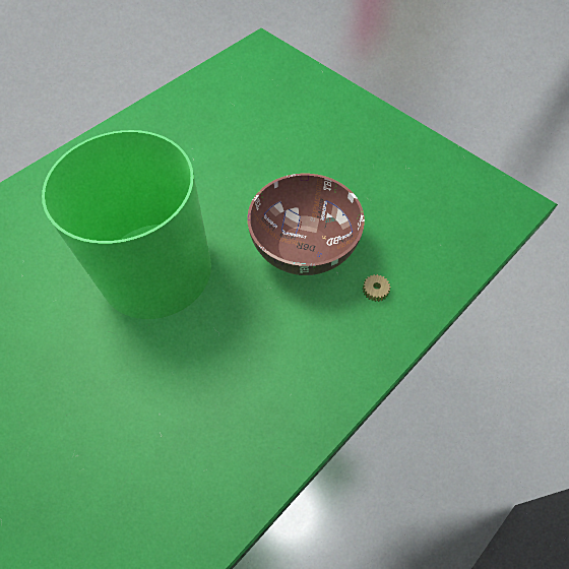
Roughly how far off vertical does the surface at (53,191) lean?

~1°

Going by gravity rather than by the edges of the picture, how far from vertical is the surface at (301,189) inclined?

~18°

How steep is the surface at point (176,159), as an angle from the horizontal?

~89°

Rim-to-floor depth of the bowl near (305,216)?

~5.3 centimeters

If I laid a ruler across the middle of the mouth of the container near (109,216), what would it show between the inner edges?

~12.3 centimeters

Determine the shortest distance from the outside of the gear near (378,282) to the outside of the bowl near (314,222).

~3.2 centimeters

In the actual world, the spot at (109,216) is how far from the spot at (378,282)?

~29.5 centimeters

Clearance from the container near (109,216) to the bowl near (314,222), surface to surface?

~4.4 centimeters

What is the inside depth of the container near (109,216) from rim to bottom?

~13.5 centimeters

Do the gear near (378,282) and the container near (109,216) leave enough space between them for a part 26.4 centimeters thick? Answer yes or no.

no

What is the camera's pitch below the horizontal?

~59°

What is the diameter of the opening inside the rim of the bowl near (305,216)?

~11.4 centimeters

